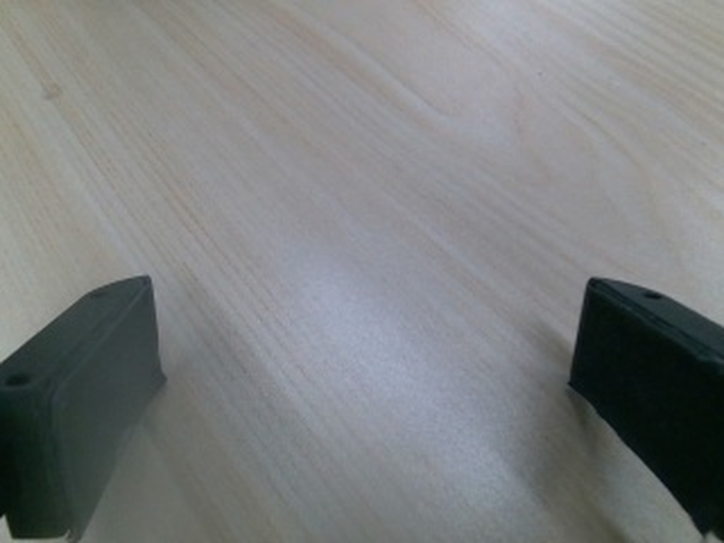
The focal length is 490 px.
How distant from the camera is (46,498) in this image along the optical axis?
0.058 m

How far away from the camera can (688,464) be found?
69 mm

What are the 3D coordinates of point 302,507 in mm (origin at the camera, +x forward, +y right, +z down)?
(88, -11, 43)

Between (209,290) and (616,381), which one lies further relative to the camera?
(209,290)

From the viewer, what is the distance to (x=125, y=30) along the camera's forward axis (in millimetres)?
148

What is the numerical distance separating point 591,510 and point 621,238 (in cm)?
6.2

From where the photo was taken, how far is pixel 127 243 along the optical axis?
11.1 cm

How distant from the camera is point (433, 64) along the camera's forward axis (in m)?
0.147

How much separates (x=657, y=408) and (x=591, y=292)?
0.066 ft

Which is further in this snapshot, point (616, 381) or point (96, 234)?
point (96, 234)

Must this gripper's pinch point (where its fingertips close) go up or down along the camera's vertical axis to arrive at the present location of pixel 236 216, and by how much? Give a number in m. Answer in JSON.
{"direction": "up", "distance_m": 0.020}

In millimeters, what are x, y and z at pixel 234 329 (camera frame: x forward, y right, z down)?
(103, -27, 12)

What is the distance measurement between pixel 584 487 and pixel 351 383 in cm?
4.7

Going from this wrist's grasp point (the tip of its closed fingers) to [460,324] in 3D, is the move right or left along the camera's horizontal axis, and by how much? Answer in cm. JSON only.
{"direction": "right", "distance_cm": 2.2}

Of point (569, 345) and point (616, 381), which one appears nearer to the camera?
point (616, 381)

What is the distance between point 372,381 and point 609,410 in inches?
1.64

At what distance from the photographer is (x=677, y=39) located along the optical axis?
15.8 cm

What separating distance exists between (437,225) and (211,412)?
66 millimetres

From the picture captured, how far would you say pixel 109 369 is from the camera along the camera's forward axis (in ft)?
0.226

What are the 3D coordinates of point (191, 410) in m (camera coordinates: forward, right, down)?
(0.094, -0.034, 0.027)

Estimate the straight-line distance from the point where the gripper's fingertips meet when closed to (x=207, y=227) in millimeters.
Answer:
40

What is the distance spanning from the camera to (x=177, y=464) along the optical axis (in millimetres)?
89

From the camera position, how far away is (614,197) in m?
0.126

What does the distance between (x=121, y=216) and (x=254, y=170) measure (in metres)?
0.035

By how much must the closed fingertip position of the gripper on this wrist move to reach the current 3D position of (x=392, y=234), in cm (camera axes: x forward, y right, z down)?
(0.5, 0.8, -1.5)
